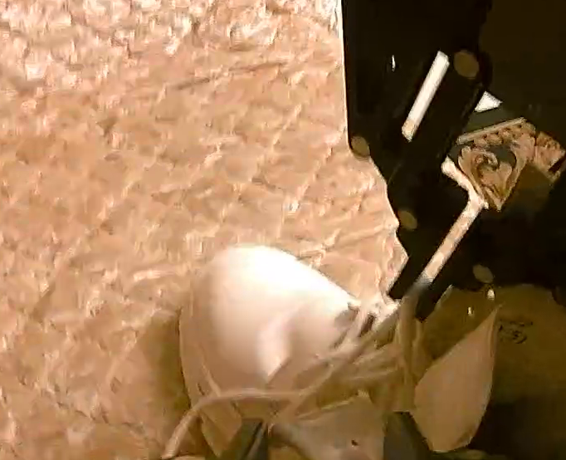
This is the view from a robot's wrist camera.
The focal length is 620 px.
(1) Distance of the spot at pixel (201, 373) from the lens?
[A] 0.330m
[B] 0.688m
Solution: [A]
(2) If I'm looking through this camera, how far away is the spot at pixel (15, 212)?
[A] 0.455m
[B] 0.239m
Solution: [A]
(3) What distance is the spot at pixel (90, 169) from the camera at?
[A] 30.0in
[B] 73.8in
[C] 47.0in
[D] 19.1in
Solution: [D]
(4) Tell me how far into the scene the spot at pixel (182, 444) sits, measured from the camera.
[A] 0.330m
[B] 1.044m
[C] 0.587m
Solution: [A]
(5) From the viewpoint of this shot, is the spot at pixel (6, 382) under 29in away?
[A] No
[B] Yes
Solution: [B]
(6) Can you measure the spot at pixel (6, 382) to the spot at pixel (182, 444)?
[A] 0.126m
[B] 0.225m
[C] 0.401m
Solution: [A]
